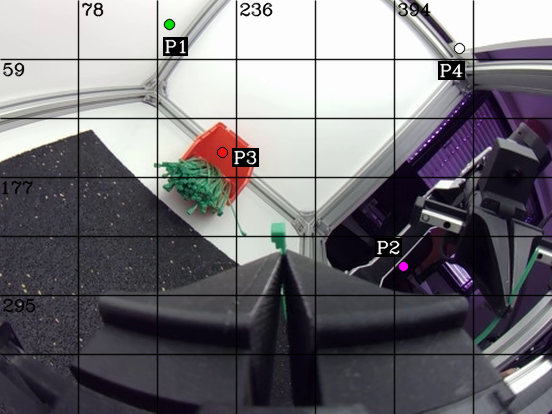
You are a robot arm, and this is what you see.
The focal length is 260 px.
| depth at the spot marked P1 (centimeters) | 55.9 |
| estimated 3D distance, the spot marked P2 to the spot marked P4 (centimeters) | 118.6 |
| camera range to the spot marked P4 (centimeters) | 52.6 |
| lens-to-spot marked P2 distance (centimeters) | 136.6 |
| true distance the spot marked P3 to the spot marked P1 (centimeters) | 41.6 |
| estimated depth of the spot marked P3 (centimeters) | 70.7 |
